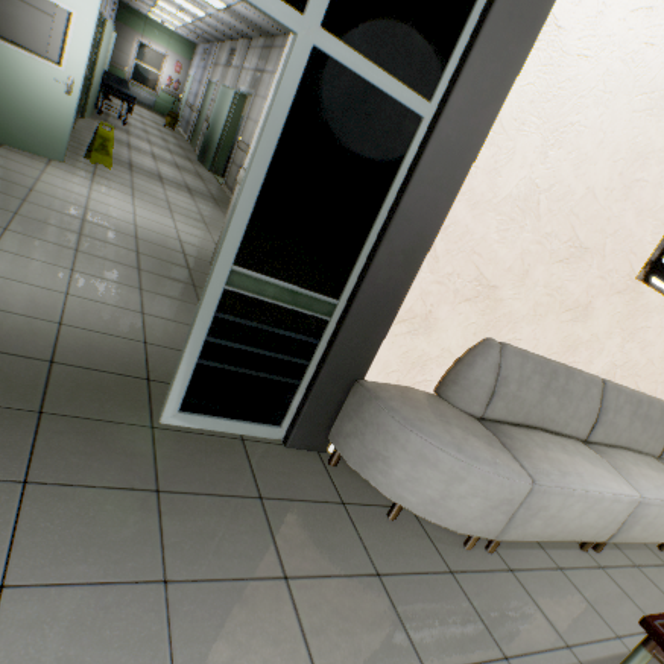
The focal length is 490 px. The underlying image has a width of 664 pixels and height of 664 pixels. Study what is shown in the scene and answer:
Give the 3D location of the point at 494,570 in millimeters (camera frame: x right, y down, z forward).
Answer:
(965, 1416, 2672)

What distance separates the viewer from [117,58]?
877 inches

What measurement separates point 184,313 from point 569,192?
3067 millimetres

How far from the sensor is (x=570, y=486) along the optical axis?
108 inches

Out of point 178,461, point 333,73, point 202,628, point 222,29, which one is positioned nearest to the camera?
point 202,628

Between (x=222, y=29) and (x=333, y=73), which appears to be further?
(x=222, y=29)

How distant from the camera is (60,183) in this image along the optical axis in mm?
6293

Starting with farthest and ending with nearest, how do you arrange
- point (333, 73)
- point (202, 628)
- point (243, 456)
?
1. point (243, 456)
2. point (333, 73)
3. point (202, 628)

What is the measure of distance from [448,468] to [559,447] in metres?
1.14

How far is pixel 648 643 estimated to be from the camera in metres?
1.89

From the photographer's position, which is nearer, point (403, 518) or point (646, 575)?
point (403, 518)

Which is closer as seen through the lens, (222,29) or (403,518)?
(403,518)

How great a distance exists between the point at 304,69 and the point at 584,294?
7.68 ft

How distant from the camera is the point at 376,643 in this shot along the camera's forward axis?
6.25 ft

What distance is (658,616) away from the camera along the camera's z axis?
6.38 ft

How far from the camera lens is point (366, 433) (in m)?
2.73

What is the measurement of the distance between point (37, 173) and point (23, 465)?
17.0 feet

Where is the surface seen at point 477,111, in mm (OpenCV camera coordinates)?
(736, -1080, 2467)

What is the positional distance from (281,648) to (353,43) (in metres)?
2.51

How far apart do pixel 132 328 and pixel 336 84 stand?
2.23m

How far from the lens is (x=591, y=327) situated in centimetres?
350

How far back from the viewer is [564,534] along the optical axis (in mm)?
2945

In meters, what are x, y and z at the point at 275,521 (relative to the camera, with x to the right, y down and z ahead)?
(-0.27, 0.94, 2.36)
